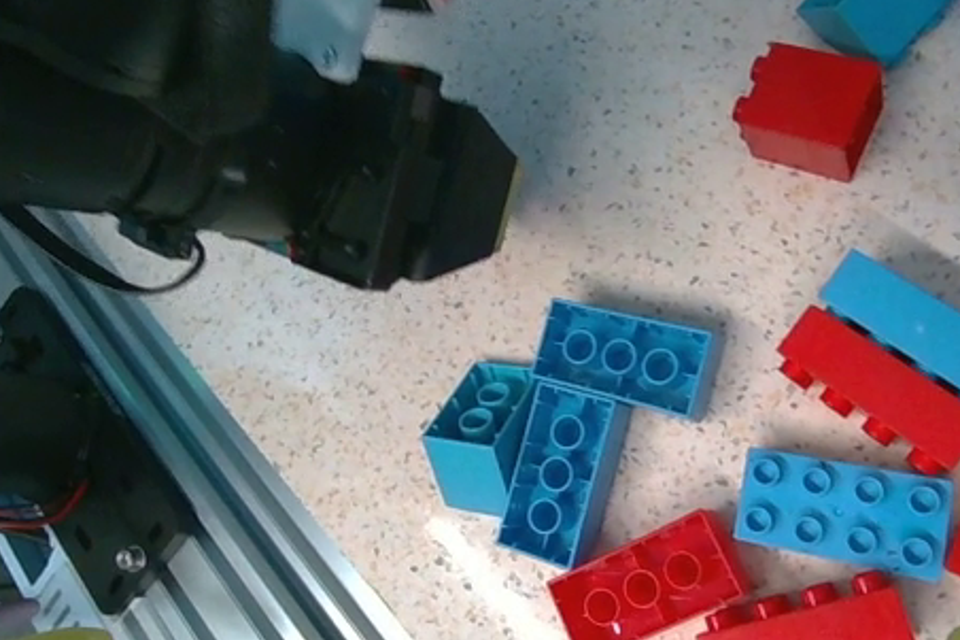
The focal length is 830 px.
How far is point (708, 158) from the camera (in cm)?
32.6
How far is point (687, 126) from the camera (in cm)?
33.2
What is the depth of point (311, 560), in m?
0.376
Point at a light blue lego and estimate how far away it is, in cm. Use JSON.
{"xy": [878, 519], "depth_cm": 26.2}
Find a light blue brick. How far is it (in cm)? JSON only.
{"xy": [472, 441], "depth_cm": 31.9}
